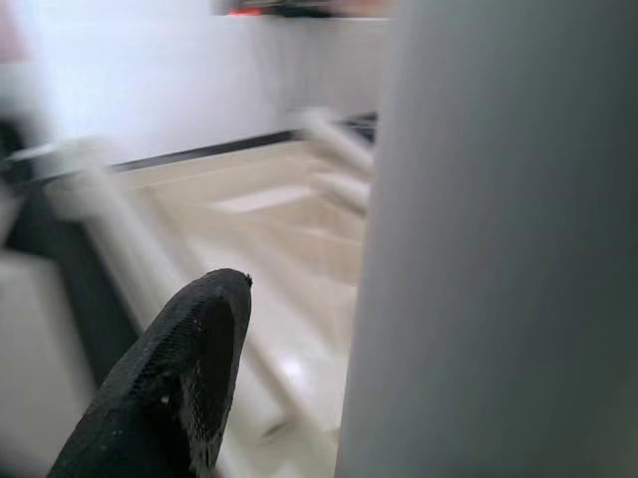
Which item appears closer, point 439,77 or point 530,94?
point 530,94

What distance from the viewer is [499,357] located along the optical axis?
4.4 cm

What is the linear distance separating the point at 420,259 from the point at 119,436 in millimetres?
48

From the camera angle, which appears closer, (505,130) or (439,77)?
(505,130)

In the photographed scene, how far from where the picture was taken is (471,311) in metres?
0.04

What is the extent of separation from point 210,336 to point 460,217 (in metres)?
0.05

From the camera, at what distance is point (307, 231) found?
1.362 feet

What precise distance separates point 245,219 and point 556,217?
410 mm

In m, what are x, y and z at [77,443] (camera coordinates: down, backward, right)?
(0.029, -0.058, -0.034)

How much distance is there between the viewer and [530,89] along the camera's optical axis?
38 mm

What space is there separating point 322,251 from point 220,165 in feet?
0.70

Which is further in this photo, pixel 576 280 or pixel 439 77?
pixel 439 77

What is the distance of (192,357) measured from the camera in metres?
0.07

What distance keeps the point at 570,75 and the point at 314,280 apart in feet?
1.09

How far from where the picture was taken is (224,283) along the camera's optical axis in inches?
3.46

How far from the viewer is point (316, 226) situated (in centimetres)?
42.8

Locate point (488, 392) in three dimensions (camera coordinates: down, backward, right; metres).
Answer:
(0.018, -0.045, 0.019)

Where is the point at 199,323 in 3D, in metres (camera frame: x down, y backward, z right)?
(0.016, -0.073, -0.021)

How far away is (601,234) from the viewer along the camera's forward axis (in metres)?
0.04

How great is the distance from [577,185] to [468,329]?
0.02 metres

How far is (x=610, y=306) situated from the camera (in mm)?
40
